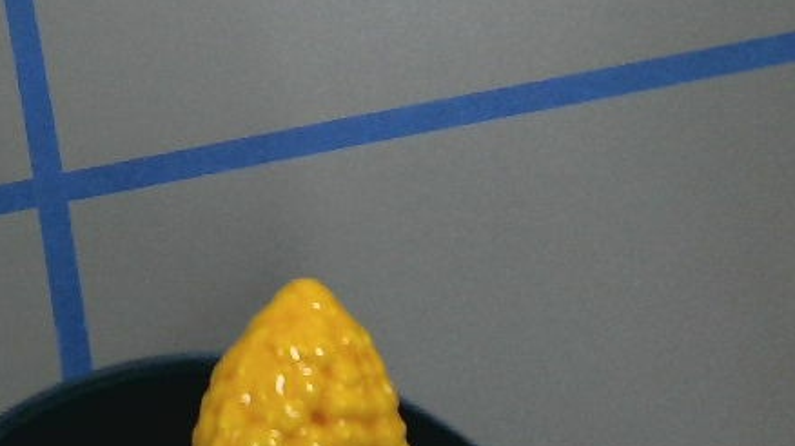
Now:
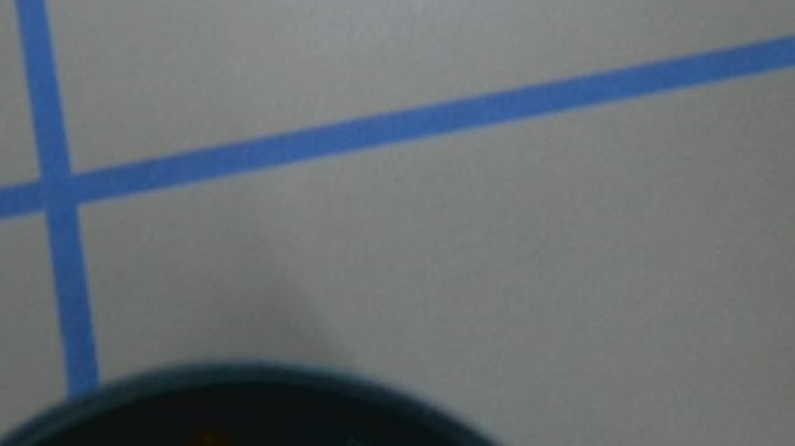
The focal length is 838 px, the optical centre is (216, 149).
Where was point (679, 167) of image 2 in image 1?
[644, 164]
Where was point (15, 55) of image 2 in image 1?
[8, 60]
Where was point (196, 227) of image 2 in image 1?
[181, 223]
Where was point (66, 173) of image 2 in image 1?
[57, 171]
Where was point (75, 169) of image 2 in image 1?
[65, 168]
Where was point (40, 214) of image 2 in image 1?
[33, 211]
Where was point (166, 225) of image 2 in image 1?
[152, 222]
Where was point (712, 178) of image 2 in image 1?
[676, 174]
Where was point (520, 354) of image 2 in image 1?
[489, 343]
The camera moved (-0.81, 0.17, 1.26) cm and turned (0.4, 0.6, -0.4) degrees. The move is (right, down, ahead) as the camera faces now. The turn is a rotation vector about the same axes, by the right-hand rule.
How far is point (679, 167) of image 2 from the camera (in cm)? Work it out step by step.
Match in image 1: (644, 164)
Lens distortion: small
With the camera's turn undone = (644, 164) rotated by (-0.4, -0.6, 0.4) degrees = (633, 173)
Parallax in x = 633 - 679 = -46 px
Pixels from centre = 633 - 216 = 417 px
Depth = (focal length * move right - pixels from centre * move ahead) / parallax = (838 * (-0.81) - 417 * 1.26) / (-46) = (-678.78 - 525.42) / (-46) = -1204.2 / (-46) = 26.2 cm
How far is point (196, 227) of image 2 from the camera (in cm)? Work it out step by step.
Match in image 1: (181, 223)
Lens distortion: small
With the camera's turn undone = (181, 223) rotated by (-0.4, -0.6, 0.4) degrees = (172, 229)
Parallax in x = 172 - 196 = -24 px
Pixels from centre = 172 - 216 = -44 px
Depth = (focal length * move right - pixels from centre * move ahead) / parallax = (838 * (-0.81) - (-44) * 1.26) / (-24) = (-678.78 - (-55.44)) / (-24) = -623.34 / (-24) = 26.0 cm
